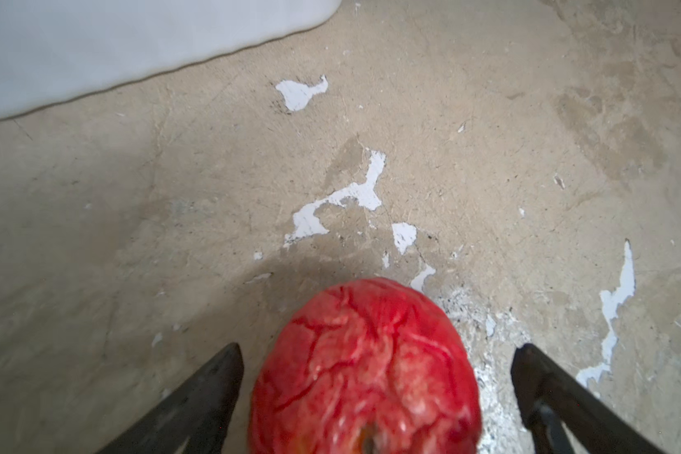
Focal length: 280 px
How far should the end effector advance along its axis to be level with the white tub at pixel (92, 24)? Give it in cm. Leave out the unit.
5.8
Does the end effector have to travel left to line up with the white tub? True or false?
True.
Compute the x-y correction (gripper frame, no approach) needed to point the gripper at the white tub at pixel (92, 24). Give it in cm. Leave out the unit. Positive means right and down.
(-10.7, -9.7)
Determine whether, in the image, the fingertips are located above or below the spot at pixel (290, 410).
Above.
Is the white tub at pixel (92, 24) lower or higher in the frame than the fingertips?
Higher.
